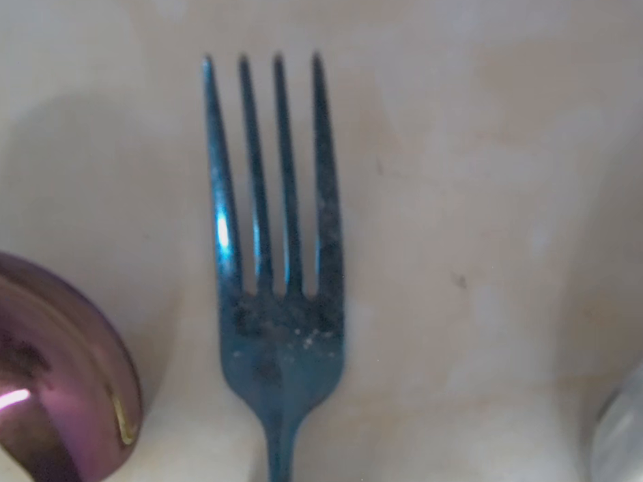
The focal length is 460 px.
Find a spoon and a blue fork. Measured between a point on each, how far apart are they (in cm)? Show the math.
Spoon: pixel (32, 356), depth: about 8.3 cm
Blue fork: pixel (282, 333), depth: about 8.5 cm
Gap in the image plane: about 4.6 cm
Depth gap = 8.5 - 8.3 = 0.2 cm
Total distance = sqrt(gap in the image plane^2 + depth gap^2) = sqrt(4.6^2 + 0.2^2) = 4.6 cm
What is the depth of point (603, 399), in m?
0.08
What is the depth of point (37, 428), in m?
0.09
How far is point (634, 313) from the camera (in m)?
0.08
